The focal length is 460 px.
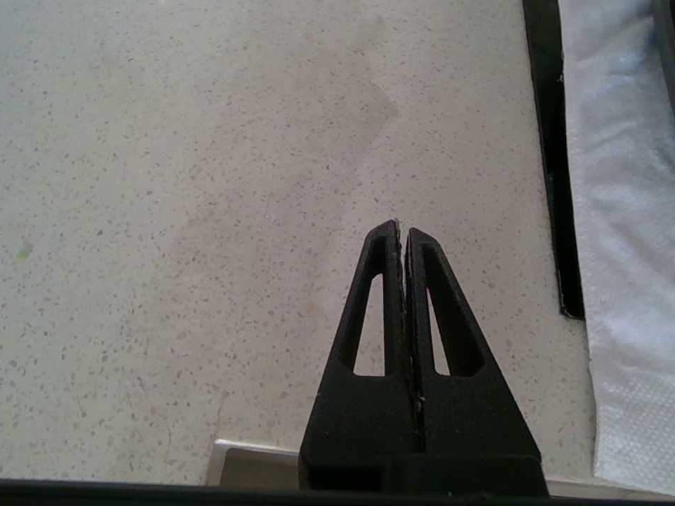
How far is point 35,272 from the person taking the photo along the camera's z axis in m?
0.33

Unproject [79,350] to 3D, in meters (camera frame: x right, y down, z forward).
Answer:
(-0.169, 0.064, 0.303)

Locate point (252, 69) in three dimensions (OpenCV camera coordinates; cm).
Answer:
(-8.0, -17.3, 43.7)

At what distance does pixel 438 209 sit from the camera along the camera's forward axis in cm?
35.8

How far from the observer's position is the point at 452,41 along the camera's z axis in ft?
1.53

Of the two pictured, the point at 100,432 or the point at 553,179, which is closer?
the point at 100,432

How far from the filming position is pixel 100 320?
314 millimetres

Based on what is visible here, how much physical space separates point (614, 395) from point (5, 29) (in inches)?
24.51

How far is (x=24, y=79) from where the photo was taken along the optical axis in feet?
1.41

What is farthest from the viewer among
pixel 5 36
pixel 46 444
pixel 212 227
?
pixel 5 36

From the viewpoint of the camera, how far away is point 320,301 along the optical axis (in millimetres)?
318

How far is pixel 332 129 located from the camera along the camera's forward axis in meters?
0.40

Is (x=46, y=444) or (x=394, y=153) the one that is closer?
(x=46, y=444)

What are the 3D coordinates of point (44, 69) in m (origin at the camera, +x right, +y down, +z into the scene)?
(-0.272, -0.171, 0.436)

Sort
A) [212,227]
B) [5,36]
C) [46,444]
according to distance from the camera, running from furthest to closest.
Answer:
[5,36] → [212,227] → [46,444]

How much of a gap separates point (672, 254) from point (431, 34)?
0.31 m

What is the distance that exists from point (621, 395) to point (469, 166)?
0.663ft

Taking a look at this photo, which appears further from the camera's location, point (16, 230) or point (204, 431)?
point (16, 230)

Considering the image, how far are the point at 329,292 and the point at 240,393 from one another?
3.49 inches

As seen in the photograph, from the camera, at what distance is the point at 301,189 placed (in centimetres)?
36.6

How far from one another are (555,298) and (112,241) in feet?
1.06

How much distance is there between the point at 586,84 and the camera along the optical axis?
41.3 cm

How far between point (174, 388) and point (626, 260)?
0.32 meters
